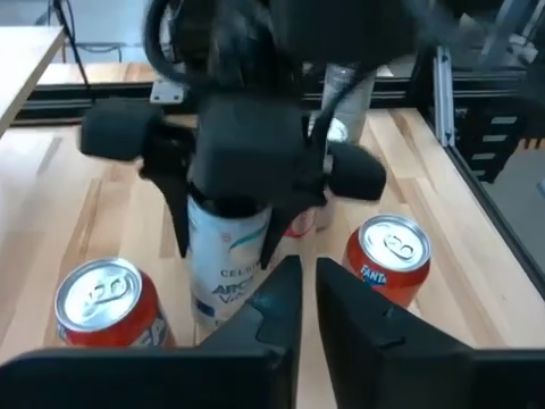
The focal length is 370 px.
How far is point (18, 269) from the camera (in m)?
0.39
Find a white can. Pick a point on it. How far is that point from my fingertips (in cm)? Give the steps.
Where the fingertips would meet: at (309, 272), depth ≈ 11.0 cm
White can: at (225, 239), depth ≈ 22.6 cm
Forward = object depth - fingertip depth = 22.6 - 11.0 = 11.6 cm
Right of the fingertips ≈ -4.1 cm
Down from the fingertips ≈ 0.0 cm
Straight-line distance = sqrt(forward^2 + right^2 + down^2) = sqrt(11.6^2 + (-4.1)^2 + 0.0^2) = 12.3 cm
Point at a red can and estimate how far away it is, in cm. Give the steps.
Position in the image: (387, 256)
Edge pixels: (355, 230), (426, 276)
Apparent span = sqrt((426 - 355)^2 + (276 - 230)^2) = 85 px
Actual span ≈ 6.0 cm
Depth = focal length * actual span / apparent span = 370 * 6.0 / 85 = 26.1 cm
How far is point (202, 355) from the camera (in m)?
0.03
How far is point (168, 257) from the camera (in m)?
0.41
